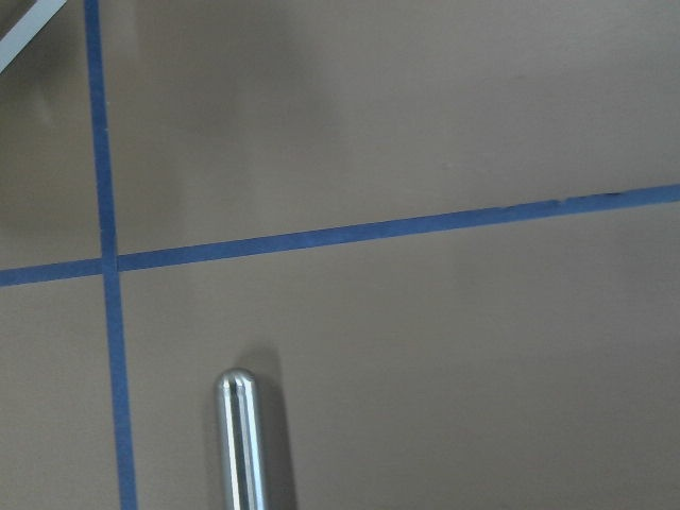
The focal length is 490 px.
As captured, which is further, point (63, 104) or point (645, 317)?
point (63, 104)

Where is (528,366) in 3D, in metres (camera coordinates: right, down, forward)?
(0.104, 0.060, 0.274)

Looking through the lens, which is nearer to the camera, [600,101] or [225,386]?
[225,386]

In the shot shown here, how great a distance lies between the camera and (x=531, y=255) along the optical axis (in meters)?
0.281

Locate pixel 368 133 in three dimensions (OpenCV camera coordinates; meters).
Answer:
(0.016, -0.074, 0.294)

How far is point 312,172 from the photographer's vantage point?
0.961ft

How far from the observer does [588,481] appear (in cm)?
26.6

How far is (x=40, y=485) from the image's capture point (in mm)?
281

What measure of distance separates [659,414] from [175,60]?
0.347 meters

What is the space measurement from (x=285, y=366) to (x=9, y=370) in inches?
6.46

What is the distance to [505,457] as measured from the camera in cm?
27.0

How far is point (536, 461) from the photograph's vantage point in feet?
0.881

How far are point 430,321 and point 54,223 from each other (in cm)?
23.2

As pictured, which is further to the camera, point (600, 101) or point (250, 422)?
point (600, 101)

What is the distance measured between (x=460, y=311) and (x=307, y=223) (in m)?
0.101

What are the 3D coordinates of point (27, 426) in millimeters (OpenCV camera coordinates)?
(-182, 98, 285)

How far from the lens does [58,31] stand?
1.024ft

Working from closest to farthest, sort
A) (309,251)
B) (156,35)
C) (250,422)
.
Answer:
(250,422), (309,251), (156,35)

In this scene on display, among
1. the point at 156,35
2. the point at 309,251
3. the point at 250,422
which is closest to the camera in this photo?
the point at 250,422

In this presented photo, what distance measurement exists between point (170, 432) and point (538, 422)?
0.205m

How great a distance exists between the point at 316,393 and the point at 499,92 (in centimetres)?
20.5

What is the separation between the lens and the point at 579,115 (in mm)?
288

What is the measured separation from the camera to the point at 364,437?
0.901ft
